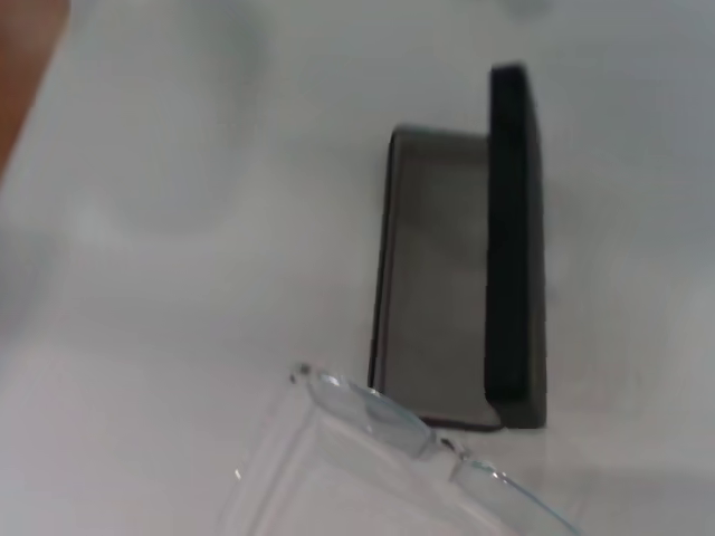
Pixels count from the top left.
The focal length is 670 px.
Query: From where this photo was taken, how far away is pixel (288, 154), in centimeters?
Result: Approximately 38.1 centimeters.
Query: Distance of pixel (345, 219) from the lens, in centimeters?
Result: Roughly 36.8 centimeters.
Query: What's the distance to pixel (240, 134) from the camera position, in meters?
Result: It's roughly 0.382 meters from the lens.
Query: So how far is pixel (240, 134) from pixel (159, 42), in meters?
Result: Roughly 0.078 meters in a straight line.
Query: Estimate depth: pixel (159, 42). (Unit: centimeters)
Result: Roughly 40.0 centimeters.
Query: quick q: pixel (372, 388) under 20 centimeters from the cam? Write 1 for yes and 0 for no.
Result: 0
